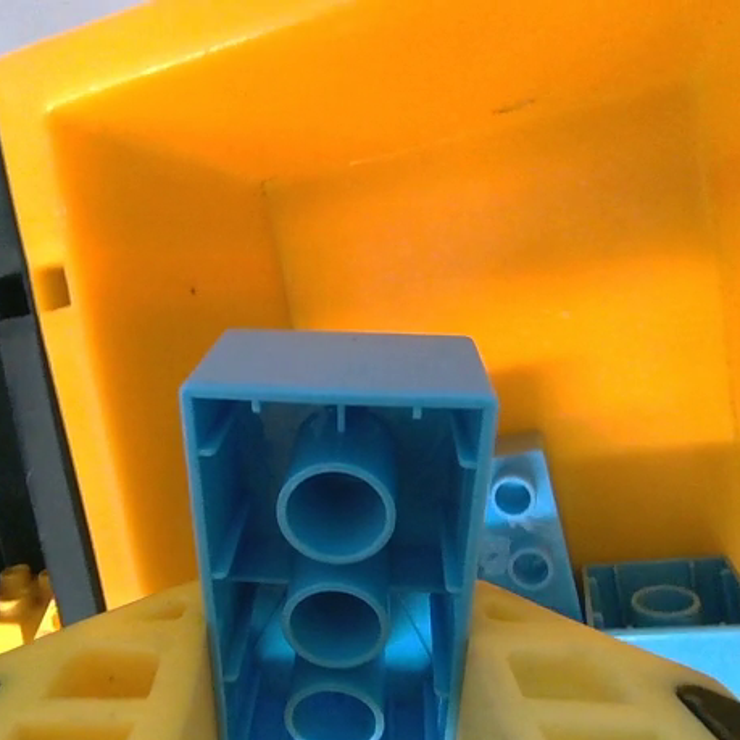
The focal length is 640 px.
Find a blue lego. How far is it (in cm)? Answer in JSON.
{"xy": [339, 447], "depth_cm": 6.9}
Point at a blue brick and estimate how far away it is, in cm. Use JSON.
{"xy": [521, 557], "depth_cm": 13.6}
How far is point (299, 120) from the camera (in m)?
0.117
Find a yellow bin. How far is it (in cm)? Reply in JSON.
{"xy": [597, 189], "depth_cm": 13.8}
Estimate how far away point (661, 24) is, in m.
0.101
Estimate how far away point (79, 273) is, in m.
0.097
